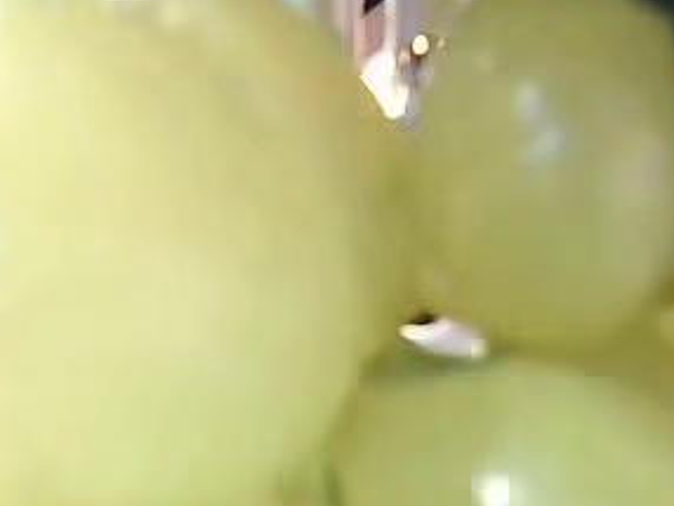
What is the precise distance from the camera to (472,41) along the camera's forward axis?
0.072 meters

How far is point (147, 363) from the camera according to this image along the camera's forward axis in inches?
2.25

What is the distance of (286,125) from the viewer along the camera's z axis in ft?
0.216

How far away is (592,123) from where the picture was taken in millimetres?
63

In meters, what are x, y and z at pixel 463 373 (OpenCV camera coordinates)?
(0.011, 0.011, 0.067)

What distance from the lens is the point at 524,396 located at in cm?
6.2

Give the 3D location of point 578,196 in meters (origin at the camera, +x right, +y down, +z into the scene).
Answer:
(0.021, -0.005, 0.064)

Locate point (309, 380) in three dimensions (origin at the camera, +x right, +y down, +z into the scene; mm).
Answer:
(-2, 11, 64)

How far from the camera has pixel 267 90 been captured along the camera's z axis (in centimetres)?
6.7

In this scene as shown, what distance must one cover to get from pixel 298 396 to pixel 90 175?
24mm

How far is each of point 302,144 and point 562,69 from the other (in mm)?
24

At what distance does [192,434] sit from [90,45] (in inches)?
1.29

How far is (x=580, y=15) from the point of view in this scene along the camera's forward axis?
0.066 m

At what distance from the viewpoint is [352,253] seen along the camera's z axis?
0.214 ft

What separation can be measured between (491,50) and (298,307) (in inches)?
1.22

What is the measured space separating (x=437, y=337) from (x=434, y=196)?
0.014 metres

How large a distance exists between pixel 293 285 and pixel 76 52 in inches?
1.02

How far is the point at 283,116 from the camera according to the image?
0.066 metres
